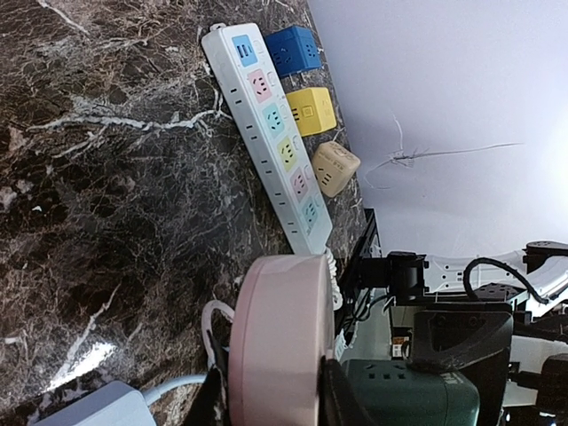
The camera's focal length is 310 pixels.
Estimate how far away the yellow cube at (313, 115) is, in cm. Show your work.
True span ≈ 5.8 cm
Edges: (306, 88), (318, 133)
Span in the image = √((318 - 306)² + (133 - 88)²) = 47 px
Depth = focal length × true span / span in the image = 310 × 5.8 / 47 = 38.3 cm
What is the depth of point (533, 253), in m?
0.382
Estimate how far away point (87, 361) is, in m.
0.160
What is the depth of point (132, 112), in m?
0.208
